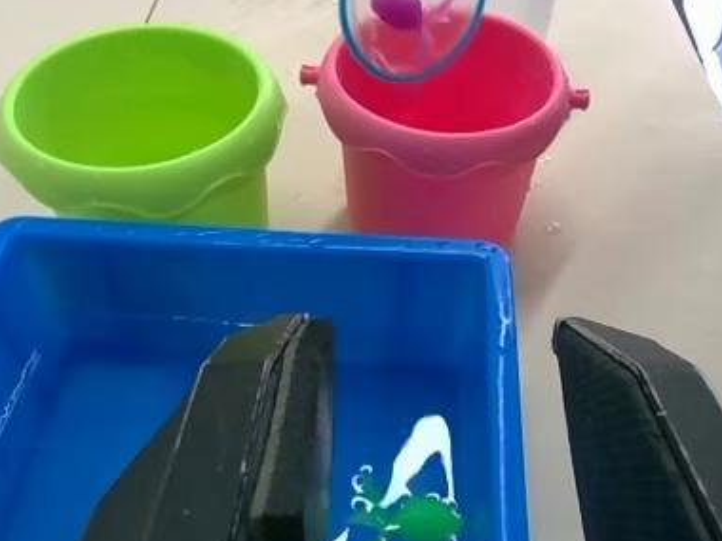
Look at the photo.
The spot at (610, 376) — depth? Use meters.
0.076 m
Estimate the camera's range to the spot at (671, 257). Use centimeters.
40.5 cm
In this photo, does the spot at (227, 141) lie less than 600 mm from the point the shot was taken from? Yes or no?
Yes
